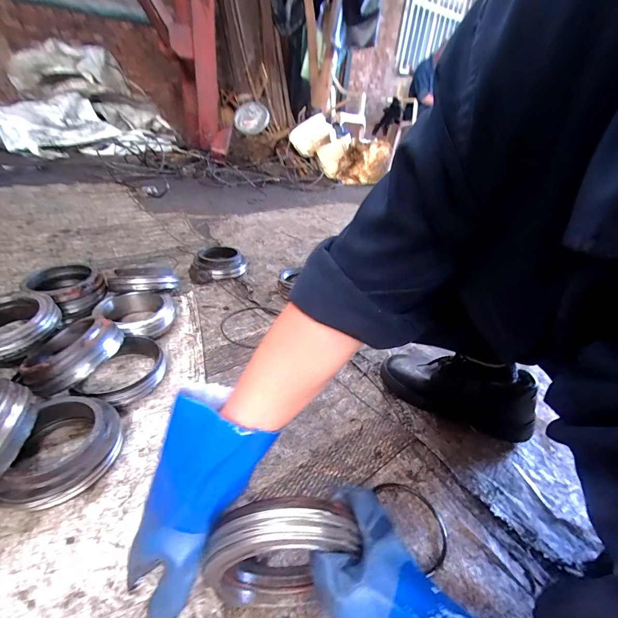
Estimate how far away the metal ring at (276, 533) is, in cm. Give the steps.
Endpoints: (204, 551), (361, 551)
Real size ≈ 15.2 cm
Apparent size = 361 - 204 = 157 px
Focal length ≈ 330 px
Distance = focal length × real size / apparent size = 330 × 15.2 / 157 = 31.9 cm
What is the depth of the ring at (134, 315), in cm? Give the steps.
Endpoints: (96, 306), (175, 319)
Real size ≈ 17.8 cm
Apparent size = √((175 - 96)² + (319 - 306)²) = 80 px
Distance = focal length × real size / apparent size = 330 × 17.8 / 80 = 73.4 cm
